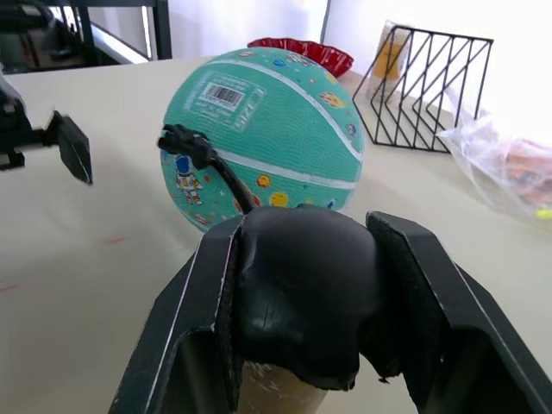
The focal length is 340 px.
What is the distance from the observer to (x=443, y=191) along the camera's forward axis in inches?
17.07

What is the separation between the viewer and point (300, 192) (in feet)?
0.754

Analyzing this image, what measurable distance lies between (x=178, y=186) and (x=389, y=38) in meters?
0.559

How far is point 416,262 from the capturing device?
0.066 m

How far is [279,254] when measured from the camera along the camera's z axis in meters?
0.069

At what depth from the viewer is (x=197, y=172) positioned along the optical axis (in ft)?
0.743

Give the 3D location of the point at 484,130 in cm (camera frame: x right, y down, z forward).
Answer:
(31.5, -11.6, 50.8)

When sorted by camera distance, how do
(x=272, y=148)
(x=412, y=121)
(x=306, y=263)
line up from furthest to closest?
(x=412, y=121)
(x=272, y=148)
(x=306, y=263)

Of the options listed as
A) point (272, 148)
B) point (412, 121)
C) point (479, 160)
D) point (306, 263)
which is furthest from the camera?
point (412, 121)

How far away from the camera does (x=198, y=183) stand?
0.230m

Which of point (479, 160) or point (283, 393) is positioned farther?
point (479, 160)

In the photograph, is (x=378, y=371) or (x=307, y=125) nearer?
(x=378, y=371)

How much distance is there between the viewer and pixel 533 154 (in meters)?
0.494

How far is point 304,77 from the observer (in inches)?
9.12

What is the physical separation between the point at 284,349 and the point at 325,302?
0.038 ft

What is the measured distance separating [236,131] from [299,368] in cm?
17.6

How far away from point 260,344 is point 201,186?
178mm

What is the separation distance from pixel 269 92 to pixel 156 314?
185 millimetres

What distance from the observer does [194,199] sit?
0.239 metres

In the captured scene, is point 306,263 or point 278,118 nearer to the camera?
point 306,263

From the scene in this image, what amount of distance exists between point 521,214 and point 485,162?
0.094 meters

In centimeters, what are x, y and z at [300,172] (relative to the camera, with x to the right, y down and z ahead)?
(1.6, -2.2, 22.4)

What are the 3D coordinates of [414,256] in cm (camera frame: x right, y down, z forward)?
(2.7, 1.0, 6.6)
